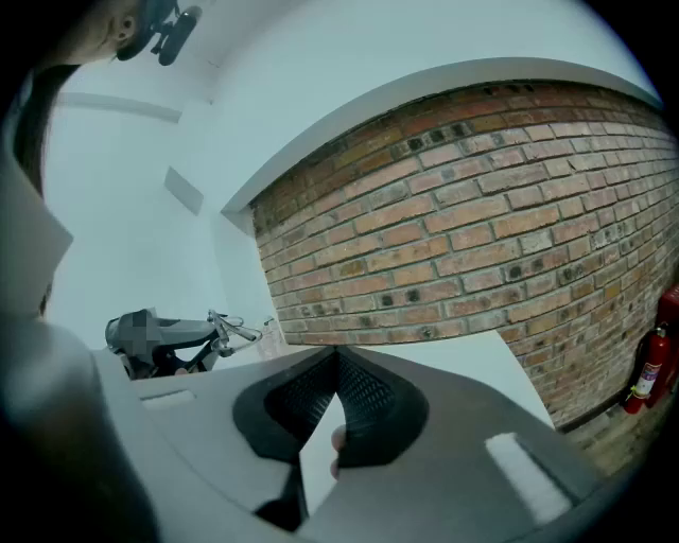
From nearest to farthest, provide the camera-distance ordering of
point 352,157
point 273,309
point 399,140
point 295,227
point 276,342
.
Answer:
point 399,140
point 352,157
point 276,342
point 295,227
point 273,309

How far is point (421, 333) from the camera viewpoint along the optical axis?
0.433 meters

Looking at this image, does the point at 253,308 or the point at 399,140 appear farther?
the point at 253,308

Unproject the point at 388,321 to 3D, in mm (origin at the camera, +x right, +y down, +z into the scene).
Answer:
(151, 162, 474)

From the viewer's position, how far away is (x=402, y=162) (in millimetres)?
393

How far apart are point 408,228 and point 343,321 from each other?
372 mm

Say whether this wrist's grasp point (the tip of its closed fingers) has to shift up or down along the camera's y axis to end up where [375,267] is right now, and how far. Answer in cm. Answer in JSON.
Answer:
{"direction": "up", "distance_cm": 5.9}

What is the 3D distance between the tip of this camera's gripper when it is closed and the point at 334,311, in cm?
46.0

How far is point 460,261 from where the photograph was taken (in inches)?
14.47

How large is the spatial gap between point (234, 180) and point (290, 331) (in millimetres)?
670

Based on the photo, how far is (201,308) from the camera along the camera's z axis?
47.8cm

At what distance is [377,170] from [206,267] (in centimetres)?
70.9

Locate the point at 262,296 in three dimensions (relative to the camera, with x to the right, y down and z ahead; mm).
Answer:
(-359, 123, 691)

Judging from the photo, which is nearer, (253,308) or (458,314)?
(458,314)

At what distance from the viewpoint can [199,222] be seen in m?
0.525

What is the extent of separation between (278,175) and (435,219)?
1.802 ft

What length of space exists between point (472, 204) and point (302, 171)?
1.871ft

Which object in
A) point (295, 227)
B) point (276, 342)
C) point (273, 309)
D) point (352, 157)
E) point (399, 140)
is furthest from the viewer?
point (273, 309)

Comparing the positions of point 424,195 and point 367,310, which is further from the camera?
point 367,310

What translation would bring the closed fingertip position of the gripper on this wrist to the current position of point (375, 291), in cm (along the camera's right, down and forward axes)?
(11.3, 1.2, 37.5)

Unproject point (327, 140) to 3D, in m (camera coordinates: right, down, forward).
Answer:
(-0.043, -0.420, 0.435)

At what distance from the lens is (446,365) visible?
30.8cm

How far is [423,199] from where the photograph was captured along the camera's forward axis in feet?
1.271

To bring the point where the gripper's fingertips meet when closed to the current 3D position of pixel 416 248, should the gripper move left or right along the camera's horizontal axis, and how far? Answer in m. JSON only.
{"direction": "right", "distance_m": 0.216}

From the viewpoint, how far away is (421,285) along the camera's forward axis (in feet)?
1.378

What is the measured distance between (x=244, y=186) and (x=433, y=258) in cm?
66.9

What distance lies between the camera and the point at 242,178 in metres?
0.479
